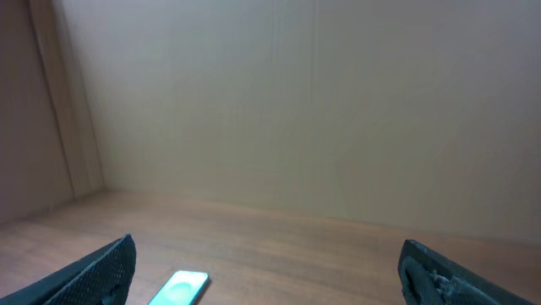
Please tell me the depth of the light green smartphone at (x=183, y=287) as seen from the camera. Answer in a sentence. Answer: The picture puts the light green smartphone at (x=183, y=287) at a depth of 46.0 cm.
